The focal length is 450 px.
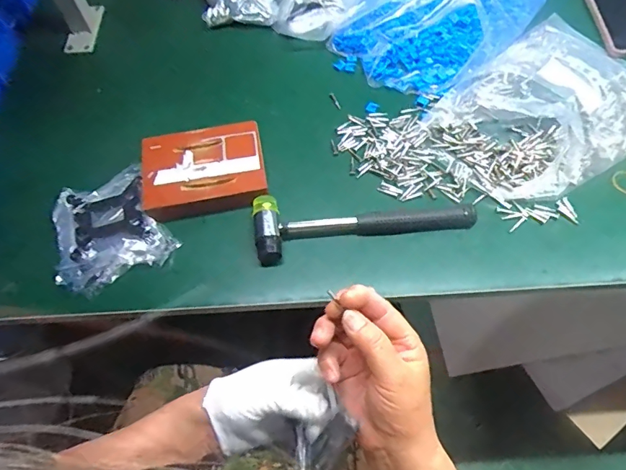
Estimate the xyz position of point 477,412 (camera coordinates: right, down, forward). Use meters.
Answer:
(0.423, 0.458, 1.153)

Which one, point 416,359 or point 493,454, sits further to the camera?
point 493,454

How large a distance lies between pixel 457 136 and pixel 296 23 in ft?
0.97

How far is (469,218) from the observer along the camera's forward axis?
502 millimetres

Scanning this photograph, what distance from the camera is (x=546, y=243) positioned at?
0.50m

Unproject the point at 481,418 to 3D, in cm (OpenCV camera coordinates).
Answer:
(43.2, 47.1, 114.8)

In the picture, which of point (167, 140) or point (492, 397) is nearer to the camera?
point (167, 140)

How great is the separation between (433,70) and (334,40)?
147 millimetres

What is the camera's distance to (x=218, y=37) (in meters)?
0.70

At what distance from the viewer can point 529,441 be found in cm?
110.3

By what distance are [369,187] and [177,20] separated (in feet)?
1.54

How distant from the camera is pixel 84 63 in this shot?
2.176 feet

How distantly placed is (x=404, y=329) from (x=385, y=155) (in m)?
0.26

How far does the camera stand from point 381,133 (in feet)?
1.87

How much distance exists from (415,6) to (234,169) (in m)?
0.36

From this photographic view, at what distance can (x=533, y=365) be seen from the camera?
34.05 inches

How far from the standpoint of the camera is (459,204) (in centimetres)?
51.5

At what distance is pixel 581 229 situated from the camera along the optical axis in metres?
0.50

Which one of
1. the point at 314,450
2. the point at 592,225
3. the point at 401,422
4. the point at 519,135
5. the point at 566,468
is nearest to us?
the point at 401,422

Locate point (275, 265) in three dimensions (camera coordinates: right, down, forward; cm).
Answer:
(-4.2, 3.4, 50.1)

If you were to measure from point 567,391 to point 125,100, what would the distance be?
1.01 m

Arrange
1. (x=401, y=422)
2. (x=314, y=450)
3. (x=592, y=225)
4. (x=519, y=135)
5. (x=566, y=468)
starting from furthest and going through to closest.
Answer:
(x=566, y=468) → (x=519, y=135) → (x=592, y=225) → (x=314, y=450) → (x=401, y=422)
